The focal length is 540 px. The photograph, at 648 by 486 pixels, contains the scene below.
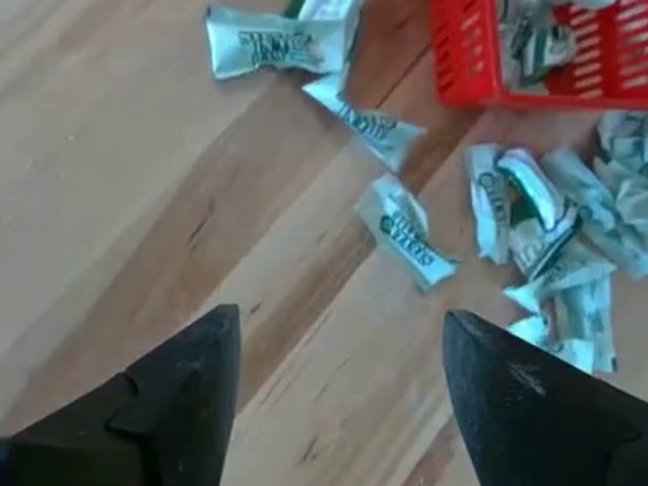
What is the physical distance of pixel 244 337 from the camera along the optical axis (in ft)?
0.751

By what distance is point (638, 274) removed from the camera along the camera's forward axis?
0.318 m

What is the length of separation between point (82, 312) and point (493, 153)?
0.210 metres

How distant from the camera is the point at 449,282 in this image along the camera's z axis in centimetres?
27.1

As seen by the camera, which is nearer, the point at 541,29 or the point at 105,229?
the point at 105,229

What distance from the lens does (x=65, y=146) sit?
0.666 ft

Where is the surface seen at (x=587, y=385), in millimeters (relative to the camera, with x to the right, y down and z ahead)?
(36, 20, 75)

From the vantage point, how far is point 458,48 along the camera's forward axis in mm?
248

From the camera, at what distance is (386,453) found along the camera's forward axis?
0.837 feet

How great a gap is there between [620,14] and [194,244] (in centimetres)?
24.5

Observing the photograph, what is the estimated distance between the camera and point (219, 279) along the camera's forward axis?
226 mm

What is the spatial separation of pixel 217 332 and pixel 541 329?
22.8 cm

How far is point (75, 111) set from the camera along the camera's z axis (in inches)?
8.06

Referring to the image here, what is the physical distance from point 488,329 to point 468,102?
0.568ft

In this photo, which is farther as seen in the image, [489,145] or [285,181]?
[489,145]

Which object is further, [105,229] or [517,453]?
[105,229]

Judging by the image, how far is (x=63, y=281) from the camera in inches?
7.92

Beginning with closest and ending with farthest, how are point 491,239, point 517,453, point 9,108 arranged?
point 517,453 < point 9,108 < point 491,239

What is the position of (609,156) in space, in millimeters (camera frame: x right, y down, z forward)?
(162, -49, 312)

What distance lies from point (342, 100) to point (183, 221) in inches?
3.45

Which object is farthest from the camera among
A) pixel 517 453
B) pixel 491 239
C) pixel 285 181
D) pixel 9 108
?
pixel 491 239

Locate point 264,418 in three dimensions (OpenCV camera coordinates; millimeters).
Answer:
(-26, 76, 231)

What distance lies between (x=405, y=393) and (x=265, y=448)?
72 mm
